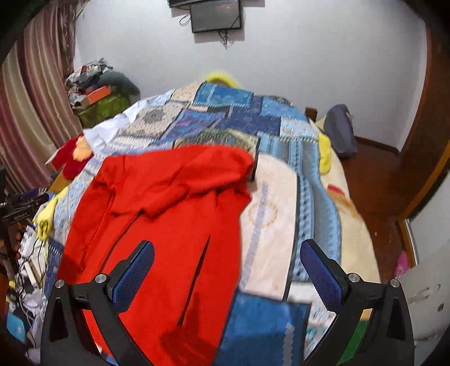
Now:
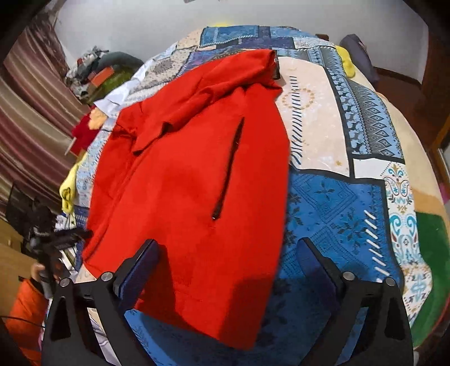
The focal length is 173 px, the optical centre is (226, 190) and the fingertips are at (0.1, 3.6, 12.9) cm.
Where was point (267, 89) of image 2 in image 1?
[237, 198]
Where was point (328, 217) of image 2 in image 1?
[255, 329]
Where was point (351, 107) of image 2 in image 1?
[306, 233]
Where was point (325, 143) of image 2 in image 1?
[271, 269]
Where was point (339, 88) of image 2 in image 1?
[302, 210]
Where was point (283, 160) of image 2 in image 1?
[233, 284]
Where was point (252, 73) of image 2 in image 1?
[227, 180]
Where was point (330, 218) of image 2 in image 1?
[256, 330]
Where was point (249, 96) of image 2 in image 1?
[220, 208]
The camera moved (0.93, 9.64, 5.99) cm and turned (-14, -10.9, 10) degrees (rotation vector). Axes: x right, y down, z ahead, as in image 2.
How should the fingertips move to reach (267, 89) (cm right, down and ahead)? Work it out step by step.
Match in image 1: (237, 198)
Lens distortion: too large to triangulate
Depth ≈ 24.7 cm
Right of the camera ≈ 6.7 cm
Down from the camera ≈ -16.7 cm
Offset = (right, down, depth) - fingertips = (6.7, -16.7, 24.7) - (0.1, 3.6, 12.9) = (6.6, -20.3, 11.8) cm
Would closing now pinch that exact spot? no
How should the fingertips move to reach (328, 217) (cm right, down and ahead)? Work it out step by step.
Match in image 1: (255, 329)
Lens distortion: too large to triangulate
Depth ≈ 12.6 cm
Right of the camera ≈ 8.6 cm
Down from the camera ≈ 2.2 cm
Offset = (right, down, depth) - fingertips = (8.6, 2.2, 12.6) - (0.1, 3.6, 12.9) = (8.5, -1.4, -0.3) cm
Would closing now pinch that exact spot? no
